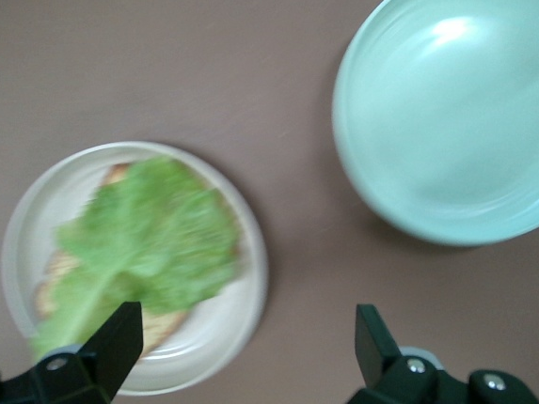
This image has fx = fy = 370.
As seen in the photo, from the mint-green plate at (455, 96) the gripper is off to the left.
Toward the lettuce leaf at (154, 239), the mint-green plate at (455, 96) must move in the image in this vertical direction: down.
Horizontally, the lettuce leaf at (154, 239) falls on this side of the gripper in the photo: left
